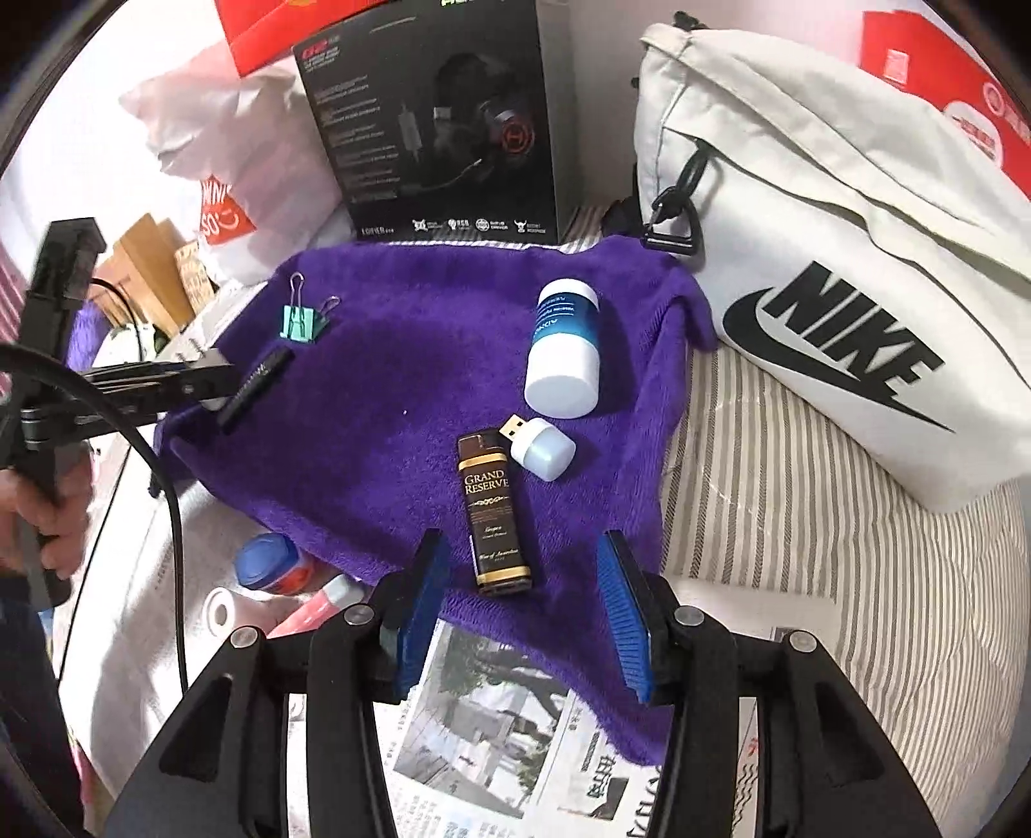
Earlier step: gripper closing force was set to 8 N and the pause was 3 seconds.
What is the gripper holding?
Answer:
The gripper's open jaws are not holding anything.
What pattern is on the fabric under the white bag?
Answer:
Stripes
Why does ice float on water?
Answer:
Ice floats because it is less dense than liquid water.
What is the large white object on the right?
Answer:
a Nike bag
From the camera, how far is the bottle near [565, 348]? Give it in mm.
Answer:
The camera is separated from the bottle near [565, 348] by 184 mm.
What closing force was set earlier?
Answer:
The closing force was set to 8 N.
